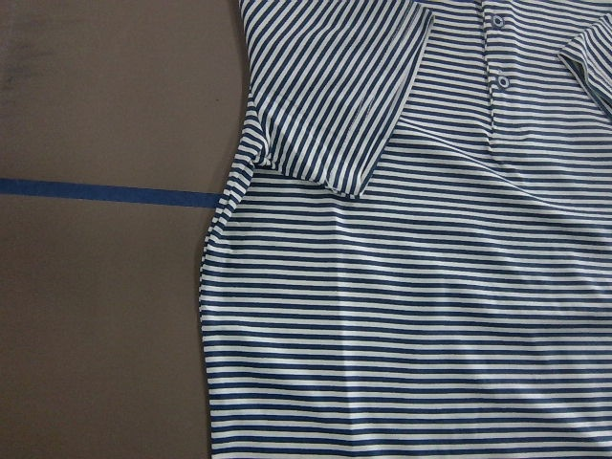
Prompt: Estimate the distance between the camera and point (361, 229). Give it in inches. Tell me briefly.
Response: Looks like 11.9 inches.

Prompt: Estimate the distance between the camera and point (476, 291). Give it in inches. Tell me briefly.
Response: Looks like 11.9 inches.

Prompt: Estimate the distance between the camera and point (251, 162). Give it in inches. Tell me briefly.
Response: Looks like 11.5 inches.

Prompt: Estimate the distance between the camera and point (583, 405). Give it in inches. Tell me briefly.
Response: Looks like 11.7 inches.

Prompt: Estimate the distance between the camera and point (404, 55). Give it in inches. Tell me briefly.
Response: Looks like 13.0 inches.

